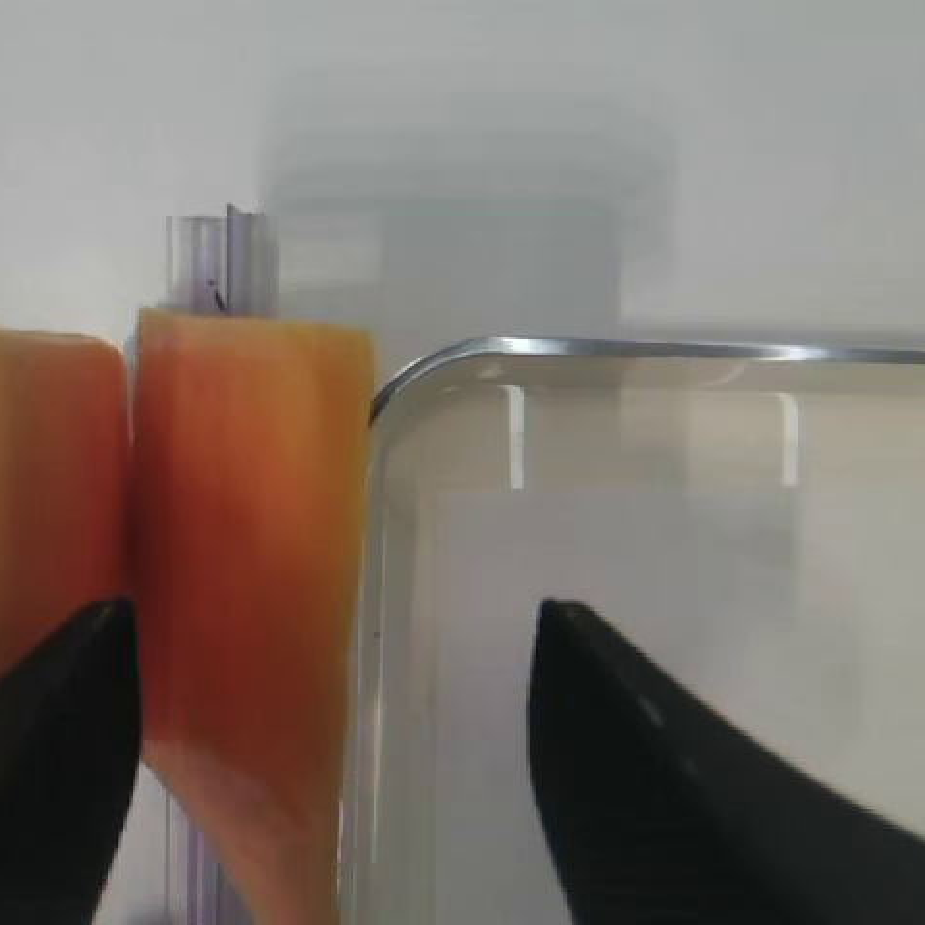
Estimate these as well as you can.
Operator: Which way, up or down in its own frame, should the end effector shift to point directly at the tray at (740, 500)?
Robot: Down.
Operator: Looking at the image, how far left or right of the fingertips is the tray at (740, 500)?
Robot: Right: 92 millimetres.
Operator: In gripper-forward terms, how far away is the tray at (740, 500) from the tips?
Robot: 88 millimetres.
